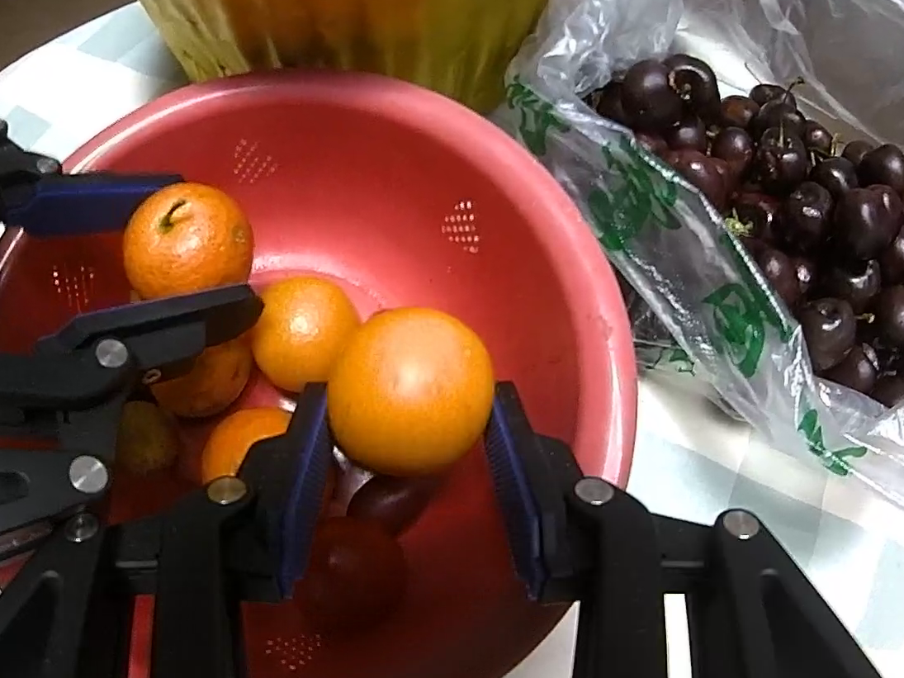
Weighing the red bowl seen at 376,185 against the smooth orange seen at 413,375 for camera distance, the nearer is the smooth orange.
